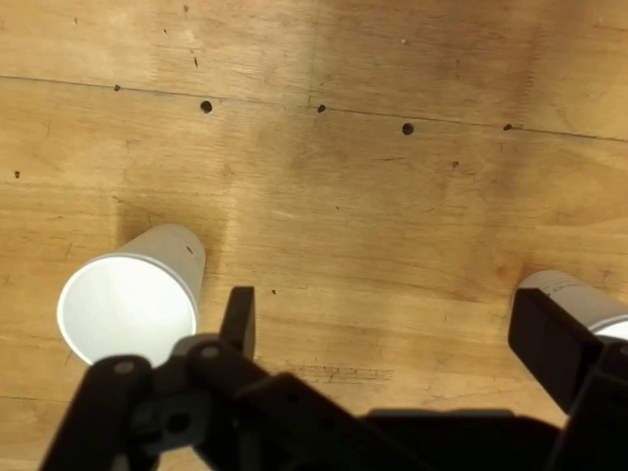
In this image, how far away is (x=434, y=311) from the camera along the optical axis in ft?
1.43

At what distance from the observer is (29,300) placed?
427 millimetres

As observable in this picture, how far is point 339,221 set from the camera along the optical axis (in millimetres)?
406

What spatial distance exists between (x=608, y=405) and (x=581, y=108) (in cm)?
34.8

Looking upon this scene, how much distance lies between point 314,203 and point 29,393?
0.34m

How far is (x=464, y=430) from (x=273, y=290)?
1.121 ft

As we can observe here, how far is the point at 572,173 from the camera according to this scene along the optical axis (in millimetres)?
395

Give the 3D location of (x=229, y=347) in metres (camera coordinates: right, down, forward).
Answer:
(-0.021, 0.027, 0.116)

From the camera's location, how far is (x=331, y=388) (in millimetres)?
463

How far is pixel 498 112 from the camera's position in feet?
1.24

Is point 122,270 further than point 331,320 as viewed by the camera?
No

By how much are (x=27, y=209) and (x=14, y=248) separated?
1.61 inches

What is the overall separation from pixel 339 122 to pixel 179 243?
0.15 metres

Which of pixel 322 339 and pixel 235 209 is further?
pixel 322 339

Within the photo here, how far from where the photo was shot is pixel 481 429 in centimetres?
9.3

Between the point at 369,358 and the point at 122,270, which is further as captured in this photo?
the point at 369,358

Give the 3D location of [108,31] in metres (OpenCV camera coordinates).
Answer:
(-0.153, -0.152, 0.353)

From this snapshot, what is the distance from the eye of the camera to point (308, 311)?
434 millimetres

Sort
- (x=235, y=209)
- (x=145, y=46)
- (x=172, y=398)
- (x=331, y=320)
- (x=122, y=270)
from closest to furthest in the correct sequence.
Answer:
1. (x=172, y=398)
2. (x=122, y=270)
3. (x=145, y=46)
4. (x=235, y=209)
5. (x=331, y=320)

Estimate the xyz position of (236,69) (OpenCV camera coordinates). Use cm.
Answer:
(-5.9, -12.6, 36.3)

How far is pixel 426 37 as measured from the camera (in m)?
0.36

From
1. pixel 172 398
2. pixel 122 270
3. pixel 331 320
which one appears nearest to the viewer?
pixel 172 398

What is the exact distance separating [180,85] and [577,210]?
1.100ft
